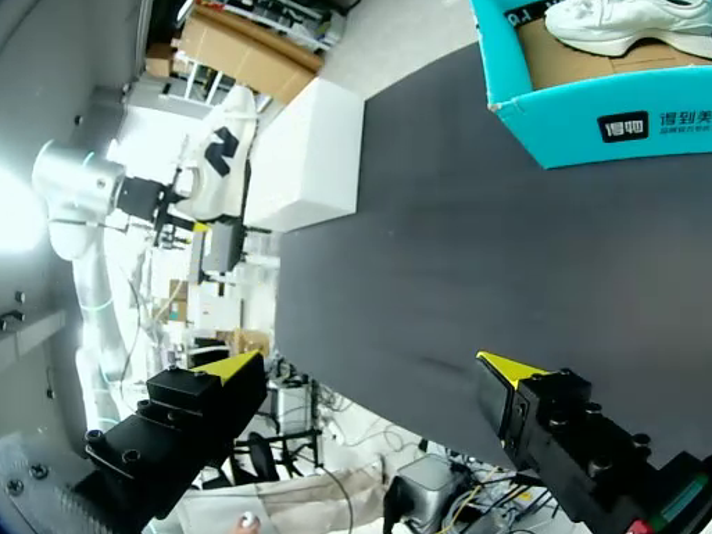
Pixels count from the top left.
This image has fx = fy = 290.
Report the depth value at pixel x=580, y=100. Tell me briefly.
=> Around 0.16 meters.
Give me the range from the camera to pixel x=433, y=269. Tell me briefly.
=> About 0.45 meters from the camera.
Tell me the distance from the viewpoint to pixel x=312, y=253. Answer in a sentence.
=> Pixel x=312, y=253 sits about 0.77 meters away.
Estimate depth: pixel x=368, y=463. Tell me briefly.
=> Somewhere near 1.58 meters.
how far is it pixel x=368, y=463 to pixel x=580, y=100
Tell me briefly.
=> Straight line: 2.00 meters.
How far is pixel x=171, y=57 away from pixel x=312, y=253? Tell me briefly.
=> About 4.61 meters.
